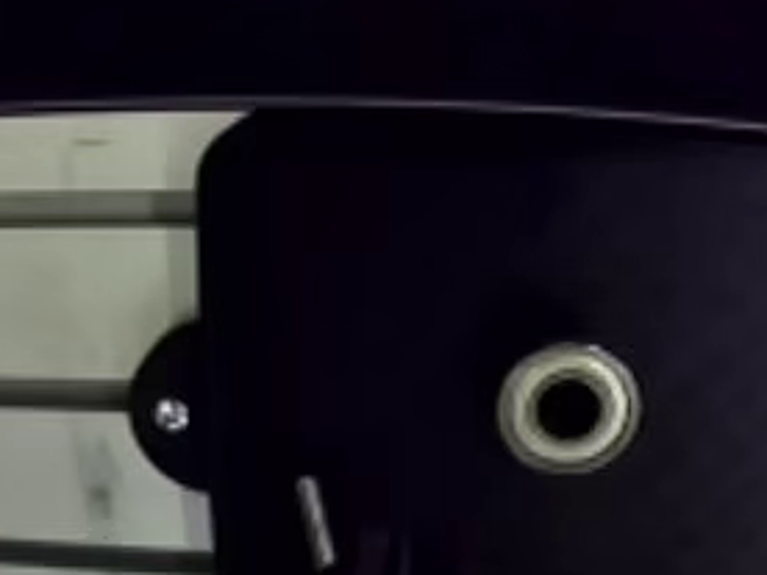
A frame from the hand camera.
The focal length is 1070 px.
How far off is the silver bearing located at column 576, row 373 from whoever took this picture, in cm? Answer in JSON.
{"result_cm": 25}
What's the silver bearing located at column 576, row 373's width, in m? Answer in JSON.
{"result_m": 0.03}
